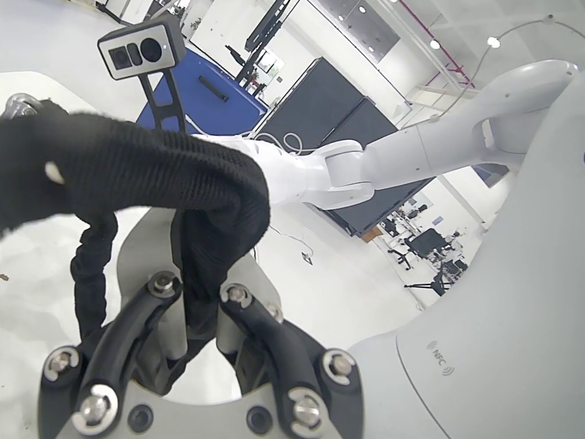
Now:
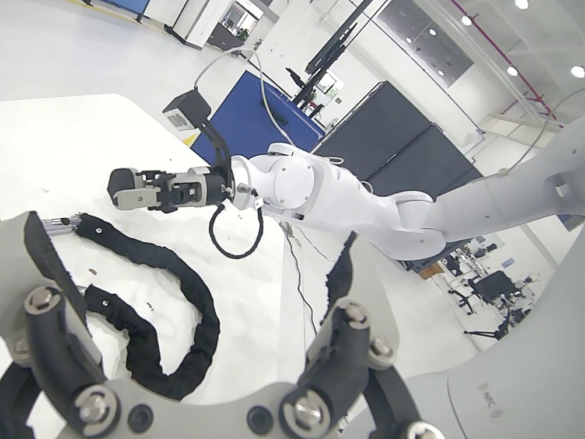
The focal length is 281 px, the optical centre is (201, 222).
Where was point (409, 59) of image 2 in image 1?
[342, 36]
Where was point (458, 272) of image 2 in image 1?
[395, 233]
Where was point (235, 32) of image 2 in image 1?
[173, 10]
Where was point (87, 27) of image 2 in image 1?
[7, 5]
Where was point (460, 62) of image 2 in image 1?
[388, 38]
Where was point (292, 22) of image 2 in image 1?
[229, 0]
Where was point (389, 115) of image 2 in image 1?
[326, 91]
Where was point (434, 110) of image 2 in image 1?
[366, 85]
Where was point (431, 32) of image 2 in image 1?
[361, 9]
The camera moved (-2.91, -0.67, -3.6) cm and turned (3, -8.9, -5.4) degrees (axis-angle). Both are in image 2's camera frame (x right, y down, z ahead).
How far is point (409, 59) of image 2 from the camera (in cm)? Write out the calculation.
In image 1: (342, 36)
Lens distortion: too large to triangulate
Depth ≈ 477.5 cm
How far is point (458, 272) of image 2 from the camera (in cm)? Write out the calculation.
In image 1: (395, 233)
Lens distortion: too large to triangulate
Depth ≈ 449.4 cm
